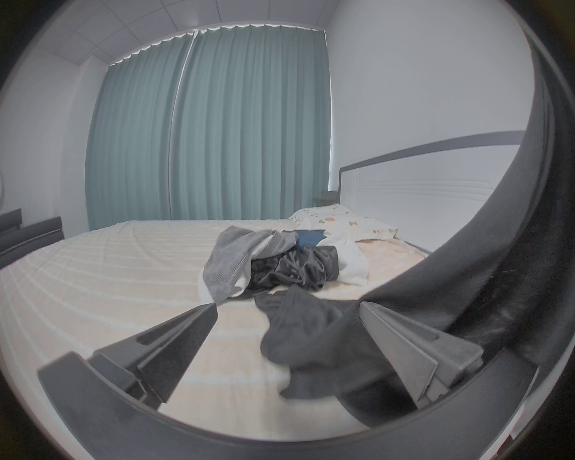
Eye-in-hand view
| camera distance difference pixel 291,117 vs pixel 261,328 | 1.184 m |
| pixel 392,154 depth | 0.656 m |
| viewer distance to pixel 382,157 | 0.734 m |
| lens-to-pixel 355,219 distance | 0.734 m |
